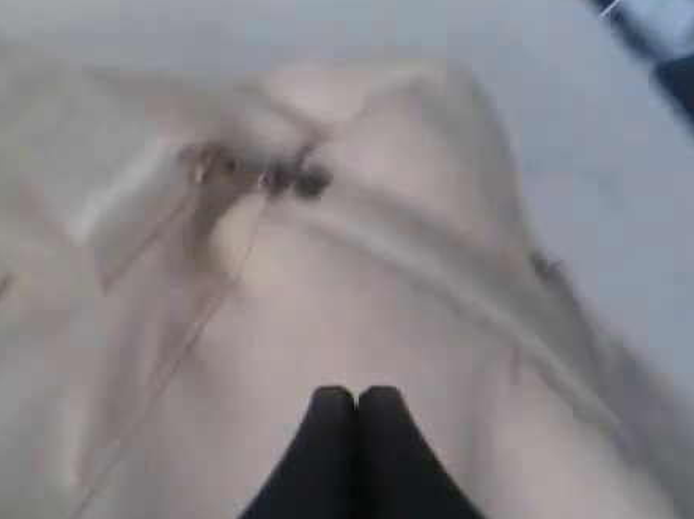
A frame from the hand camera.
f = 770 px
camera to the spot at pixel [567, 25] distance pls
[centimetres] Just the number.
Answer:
64.4
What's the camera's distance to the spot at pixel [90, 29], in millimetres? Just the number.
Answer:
419
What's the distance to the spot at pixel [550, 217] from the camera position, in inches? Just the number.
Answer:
20.6
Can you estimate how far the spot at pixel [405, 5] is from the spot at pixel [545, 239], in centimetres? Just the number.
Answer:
19.7
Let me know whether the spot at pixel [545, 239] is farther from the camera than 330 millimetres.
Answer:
yes
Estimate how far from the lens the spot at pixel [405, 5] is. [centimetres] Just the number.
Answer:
55.6
